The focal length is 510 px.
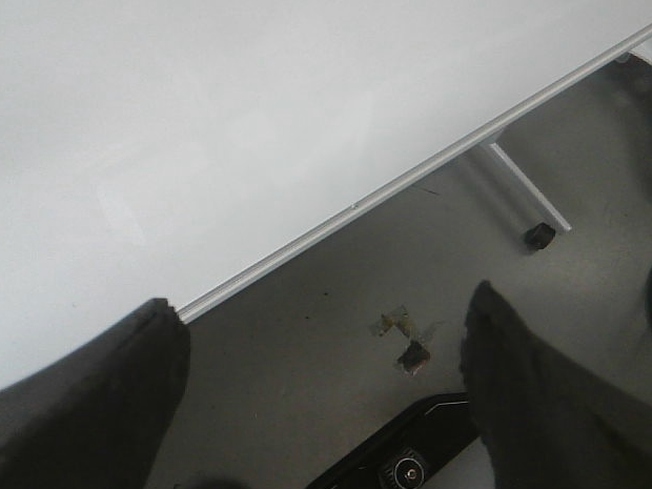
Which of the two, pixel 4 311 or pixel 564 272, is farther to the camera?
pixel 564 272

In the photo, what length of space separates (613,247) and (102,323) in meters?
1.241

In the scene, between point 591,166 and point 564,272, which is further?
point 591,166

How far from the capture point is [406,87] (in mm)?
452

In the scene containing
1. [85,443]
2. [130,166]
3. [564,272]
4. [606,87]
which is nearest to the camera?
[85,443]

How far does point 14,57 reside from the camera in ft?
0.908

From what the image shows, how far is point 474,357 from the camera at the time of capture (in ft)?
0.357

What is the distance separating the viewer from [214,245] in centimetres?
42.1

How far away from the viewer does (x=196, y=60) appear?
33.5cm

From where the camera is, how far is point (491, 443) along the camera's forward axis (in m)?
0.103

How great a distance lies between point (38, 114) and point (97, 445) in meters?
0.276

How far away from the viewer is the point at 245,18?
33.9cm

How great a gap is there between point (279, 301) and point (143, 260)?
0.748 m

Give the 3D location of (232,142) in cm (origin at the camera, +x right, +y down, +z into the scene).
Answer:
(-7.0, -7.6, 38.2)

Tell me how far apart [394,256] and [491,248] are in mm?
239

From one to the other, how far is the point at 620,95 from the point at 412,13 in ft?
4.292

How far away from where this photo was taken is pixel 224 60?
34.6 cm

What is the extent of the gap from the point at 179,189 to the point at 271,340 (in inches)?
29.93

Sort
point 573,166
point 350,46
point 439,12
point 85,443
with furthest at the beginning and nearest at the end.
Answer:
point 573,166 > point 439,12 > point 350,46 > point 85,443

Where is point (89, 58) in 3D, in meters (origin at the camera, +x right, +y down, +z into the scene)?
(-0.138, -0.109, 0.298)

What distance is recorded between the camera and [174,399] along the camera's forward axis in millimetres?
112

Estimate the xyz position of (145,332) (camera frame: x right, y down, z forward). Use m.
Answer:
(-0.034, 0.017, 0.099)

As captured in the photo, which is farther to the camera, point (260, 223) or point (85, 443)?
point (260, 223)
